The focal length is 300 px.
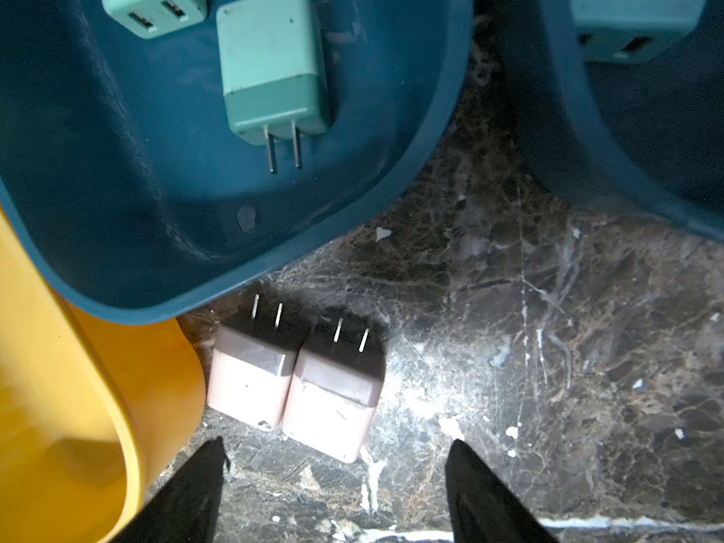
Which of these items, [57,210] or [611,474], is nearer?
[57,210]

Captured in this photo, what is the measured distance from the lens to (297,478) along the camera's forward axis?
0.176 metres

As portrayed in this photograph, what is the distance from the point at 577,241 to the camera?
14.3 cm

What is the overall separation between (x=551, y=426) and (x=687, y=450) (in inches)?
2.13

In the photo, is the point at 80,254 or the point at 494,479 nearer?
the point at 494,479

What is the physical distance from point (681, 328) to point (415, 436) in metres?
0.124

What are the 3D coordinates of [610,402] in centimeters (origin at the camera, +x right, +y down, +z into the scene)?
(11.2, 5.6, 15.0)

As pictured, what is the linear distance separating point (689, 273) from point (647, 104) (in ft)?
0.218

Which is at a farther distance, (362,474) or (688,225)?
(362,474)

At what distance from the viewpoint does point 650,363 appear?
0.146 m

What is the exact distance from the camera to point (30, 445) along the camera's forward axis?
182 millimetres

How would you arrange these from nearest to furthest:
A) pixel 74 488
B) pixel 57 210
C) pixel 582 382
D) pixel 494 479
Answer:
pixel 494 479, pixel 57 210, pixel 582 382, pixel 74 488

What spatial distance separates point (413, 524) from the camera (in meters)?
0.171

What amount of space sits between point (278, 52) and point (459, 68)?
77 millimetres

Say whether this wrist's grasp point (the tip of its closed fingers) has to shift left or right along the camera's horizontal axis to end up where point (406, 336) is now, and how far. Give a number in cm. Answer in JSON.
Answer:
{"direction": "right", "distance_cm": 3.1}

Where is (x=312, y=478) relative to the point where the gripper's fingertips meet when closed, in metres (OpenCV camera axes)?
(-0.020, 0.061, 0.081)

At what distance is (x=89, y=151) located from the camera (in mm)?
137

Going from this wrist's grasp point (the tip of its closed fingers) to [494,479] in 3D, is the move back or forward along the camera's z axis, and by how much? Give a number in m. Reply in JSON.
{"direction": "back", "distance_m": 0.020}

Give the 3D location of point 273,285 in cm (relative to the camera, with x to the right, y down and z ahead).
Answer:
(-4.9, 0.7, 16.1)

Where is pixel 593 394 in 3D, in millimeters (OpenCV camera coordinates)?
(105, 53, 151)

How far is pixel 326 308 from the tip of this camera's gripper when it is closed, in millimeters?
75

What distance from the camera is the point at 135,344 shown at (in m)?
0.132

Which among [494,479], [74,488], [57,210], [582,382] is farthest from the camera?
[74,488]

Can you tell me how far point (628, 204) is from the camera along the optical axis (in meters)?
0.082

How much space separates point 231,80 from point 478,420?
0.185 m

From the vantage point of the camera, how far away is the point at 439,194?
0.146 meters

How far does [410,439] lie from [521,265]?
0.324 ft
